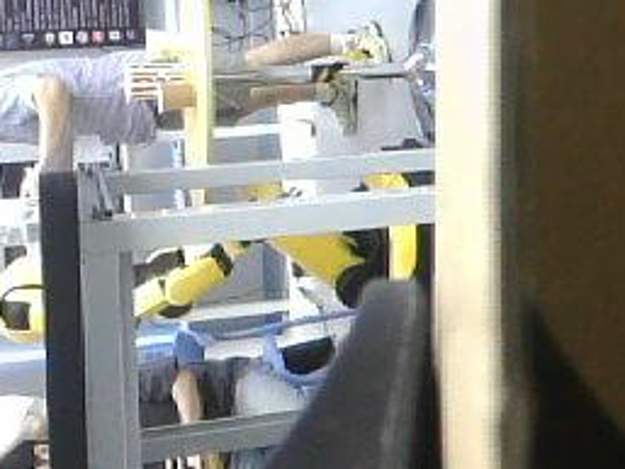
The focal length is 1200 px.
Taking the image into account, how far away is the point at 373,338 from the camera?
0.341ft

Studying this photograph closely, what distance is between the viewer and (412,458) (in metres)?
0.09

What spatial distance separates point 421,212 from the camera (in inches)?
73.05

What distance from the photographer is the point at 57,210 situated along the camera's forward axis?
1635mm

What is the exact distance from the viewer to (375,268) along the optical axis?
3659mm

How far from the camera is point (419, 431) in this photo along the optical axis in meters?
0.09

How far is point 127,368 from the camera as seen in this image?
5.783 feet

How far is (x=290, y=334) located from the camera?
5.14 m

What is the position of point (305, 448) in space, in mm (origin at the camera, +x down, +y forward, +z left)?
(15, 89, 0)

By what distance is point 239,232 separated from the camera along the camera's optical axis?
178.1 centimetres
